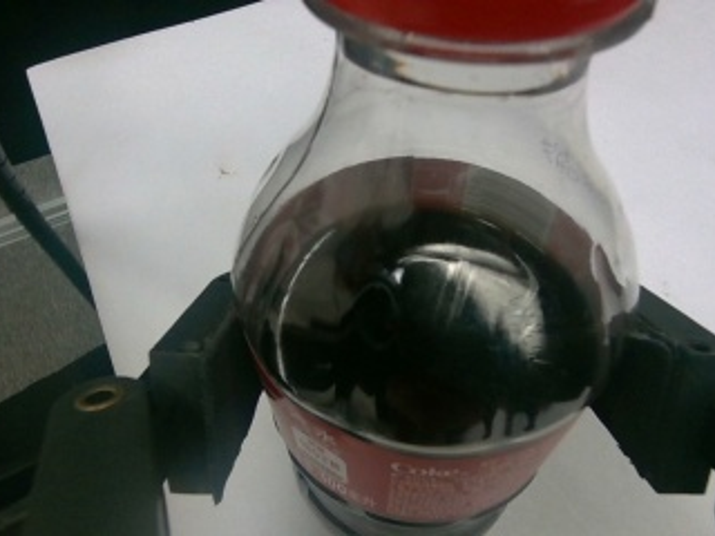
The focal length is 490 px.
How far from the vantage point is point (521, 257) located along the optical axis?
66mm

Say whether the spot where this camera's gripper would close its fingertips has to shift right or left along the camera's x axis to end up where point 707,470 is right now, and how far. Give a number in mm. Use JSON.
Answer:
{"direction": "right", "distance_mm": 43}

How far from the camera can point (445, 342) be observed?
67mm

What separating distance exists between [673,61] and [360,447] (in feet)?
1.204

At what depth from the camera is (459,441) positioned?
69 mm

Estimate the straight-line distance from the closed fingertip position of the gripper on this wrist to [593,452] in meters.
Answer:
0.108

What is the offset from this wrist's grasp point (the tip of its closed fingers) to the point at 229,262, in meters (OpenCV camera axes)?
(-0.074, -0.009, 0.123)

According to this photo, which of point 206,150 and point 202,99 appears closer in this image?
point 206,150

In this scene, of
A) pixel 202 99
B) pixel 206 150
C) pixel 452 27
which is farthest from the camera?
pixel 202 99

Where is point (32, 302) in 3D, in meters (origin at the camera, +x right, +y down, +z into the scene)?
(-0.623, 0.067, 0.947)

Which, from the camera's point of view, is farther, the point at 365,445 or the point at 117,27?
the point at 117,27

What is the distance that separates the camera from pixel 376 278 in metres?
0.068

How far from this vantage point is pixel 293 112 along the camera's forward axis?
0.308 m

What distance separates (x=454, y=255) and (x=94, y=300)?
208mm

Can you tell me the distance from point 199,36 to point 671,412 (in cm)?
40.1

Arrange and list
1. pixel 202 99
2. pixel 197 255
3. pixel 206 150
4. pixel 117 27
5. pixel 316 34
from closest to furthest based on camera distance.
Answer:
1. pixel 197 255
2. pixel 206 150
3. pixel 202 99
4. pixel 316 34
5. pixel 117 27

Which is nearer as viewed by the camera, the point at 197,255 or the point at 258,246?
the point at 258,246

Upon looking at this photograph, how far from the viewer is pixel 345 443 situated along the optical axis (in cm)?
7.3

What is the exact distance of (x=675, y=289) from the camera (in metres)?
0.208

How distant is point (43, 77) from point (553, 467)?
1.325 ft

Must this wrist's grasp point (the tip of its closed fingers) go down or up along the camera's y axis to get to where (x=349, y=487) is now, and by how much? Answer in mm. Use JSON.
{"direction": "down", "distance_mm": 32}

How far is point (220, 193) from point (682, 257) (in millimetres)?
232

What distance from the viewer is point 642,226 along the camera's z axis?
23.2 centimetres

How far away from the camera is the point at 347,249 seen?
0.069 m

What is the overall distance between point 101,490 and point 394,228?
0.047 metres

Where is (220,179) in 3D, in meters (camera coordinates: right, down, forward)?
(-0.076, -0.049, 0.273)

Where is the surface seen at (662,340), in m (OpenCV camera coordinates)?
(0.048, 0.011, 0.075)
